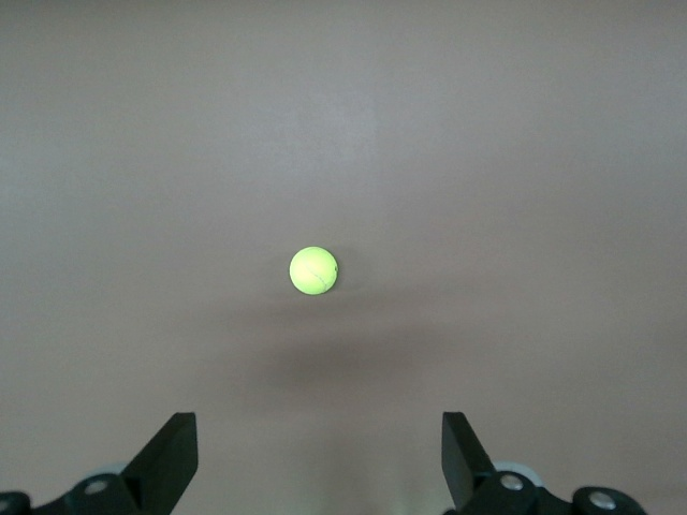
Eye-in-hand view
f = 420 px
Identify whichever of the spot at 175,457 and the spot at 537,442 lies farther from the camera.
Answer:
the spot at 537,442
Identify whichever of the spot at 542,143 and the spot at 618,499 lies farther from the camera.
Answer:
the spot at 542,143
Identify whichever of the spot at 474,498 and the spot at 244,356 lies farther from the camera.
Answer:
the spot at 244,356
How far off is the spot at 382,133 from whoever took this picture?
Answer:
56.9 cm
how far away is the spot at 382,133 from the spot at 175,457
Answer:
50.8 cm
